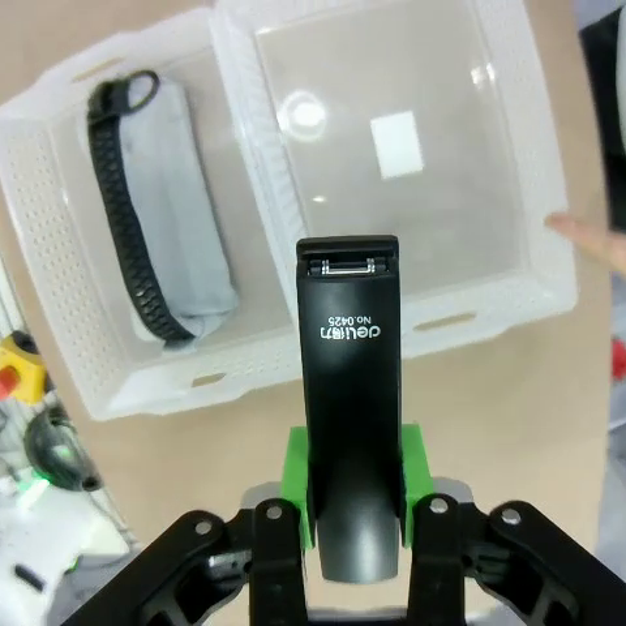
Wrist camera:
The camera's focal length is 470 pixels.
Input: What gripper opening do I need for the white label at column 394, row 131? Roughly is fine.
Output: 4 centimetres
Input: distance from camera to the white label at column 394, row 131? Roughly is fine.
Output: Depth: 37 centimetres.
